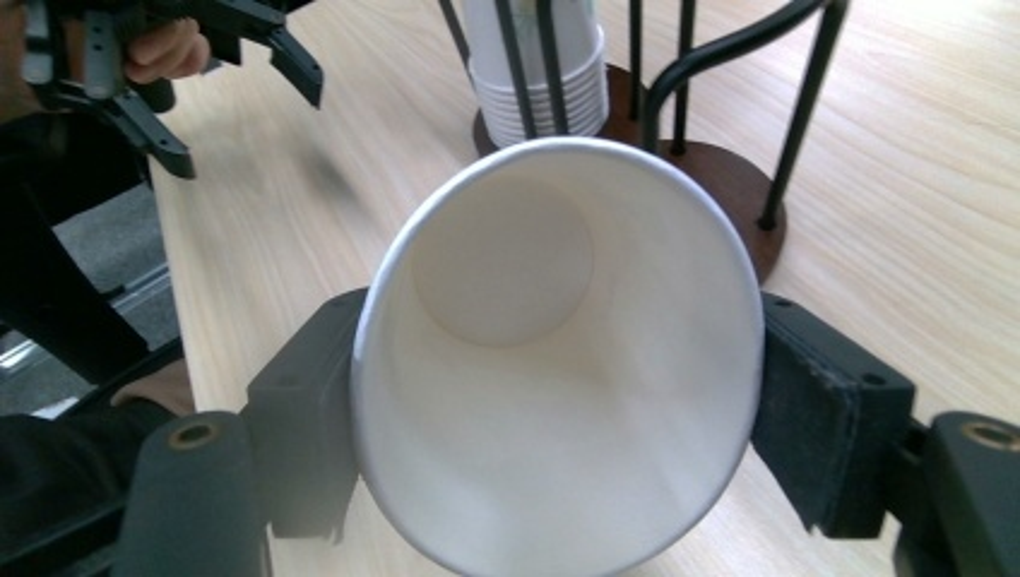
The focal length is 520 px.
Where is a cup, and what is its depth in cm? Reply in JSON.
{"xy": [559, 361], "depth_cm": 14.1}
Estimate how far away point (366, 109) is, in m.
0.38
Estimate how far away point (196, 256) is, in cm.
32.9
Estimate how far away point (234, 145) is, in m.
0.39
